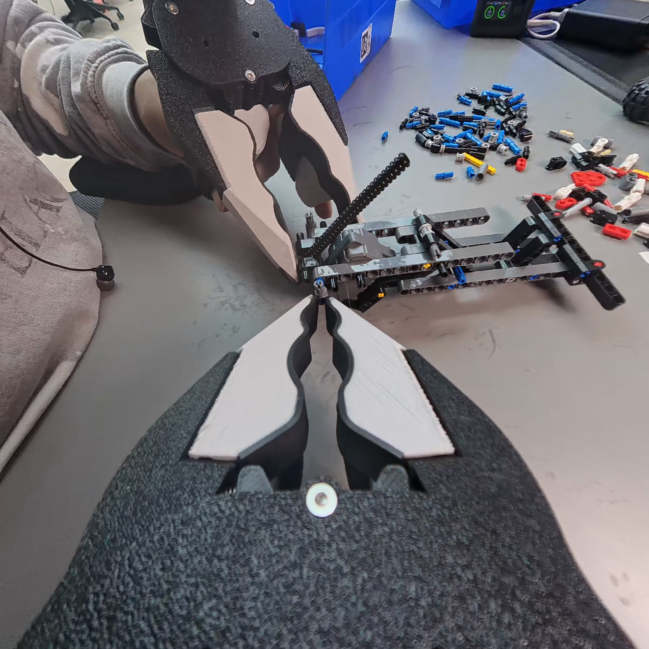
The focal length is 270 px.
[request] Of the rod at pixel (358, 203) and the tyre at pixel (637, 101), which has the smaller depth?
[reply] The rod.
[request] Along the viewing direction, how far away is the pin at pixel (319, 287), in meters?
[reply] 0.16 meters.
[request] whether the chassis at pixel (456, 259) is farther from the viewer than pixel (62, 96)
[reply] No.
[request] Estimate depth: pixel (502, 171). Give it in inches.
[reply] 10 inches.
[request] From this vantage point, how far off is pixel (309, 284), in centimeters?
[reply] 22 centimeters.
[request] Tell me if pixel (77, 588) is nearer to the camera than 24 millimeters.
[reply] No.
